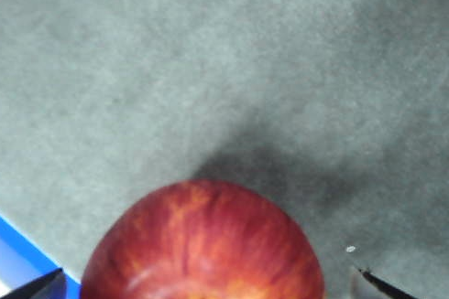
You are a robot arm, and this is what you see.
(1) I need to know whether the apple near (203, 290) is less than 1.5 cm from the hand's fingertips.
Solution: no
